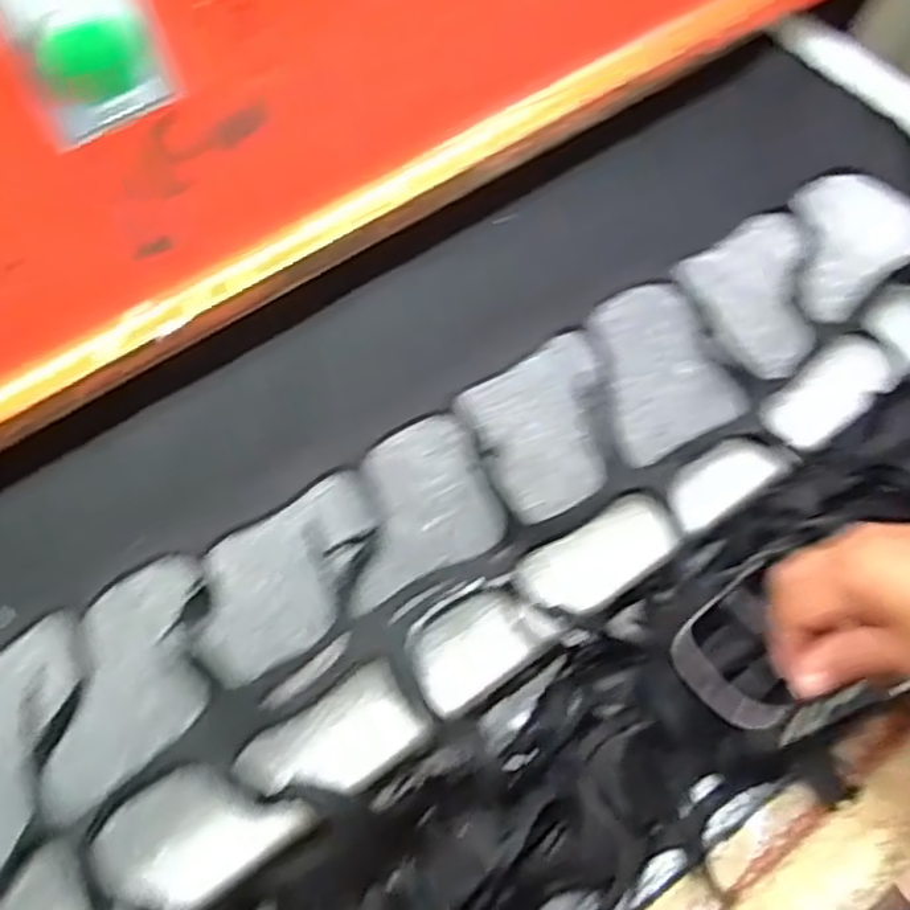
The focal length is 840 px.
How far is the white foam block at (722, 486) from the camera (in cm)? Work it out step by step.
Edge pixels: (681, 530), (787, 453)
True size ≈ 8.5 cm
Size in pixels = √((787 - 681)² + (530 - 453)²) = 131 px
Depth = focal length · true size / size in pixels = 840 · 8.5 / 131 = 54.5 cm
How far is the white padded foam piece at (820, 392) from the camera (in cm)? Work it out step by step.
Edge pixels: (780, 438), (881, 346)
True size ≈ 9.5 cm
Size in pixels = √((881 - 780)² + (438 - 346)²) = 137 px
Depth = focal length · true size / size in pixels = 840 · 9.5 / 137 = 58.2 cm
